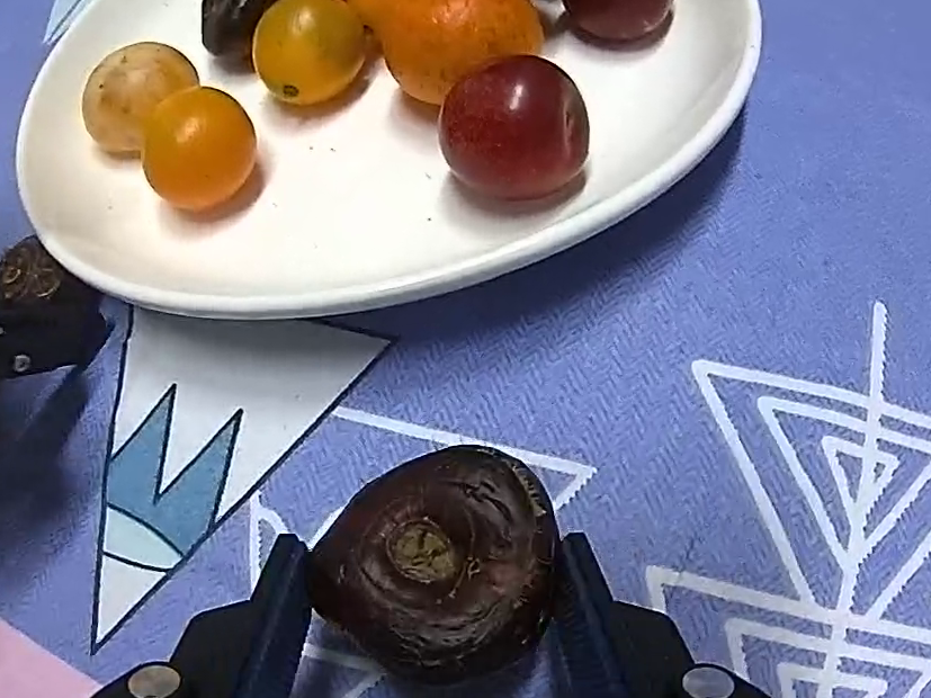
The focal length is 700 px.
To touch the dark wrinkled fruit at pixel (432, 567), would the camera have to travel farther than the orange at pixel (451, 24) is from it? No
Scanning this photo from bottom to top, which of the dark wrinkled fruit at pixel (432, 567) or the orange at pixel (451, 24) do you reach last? The orange
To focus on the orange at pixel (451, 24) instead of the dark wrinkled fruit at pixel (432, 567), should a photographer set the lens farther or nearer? Farther
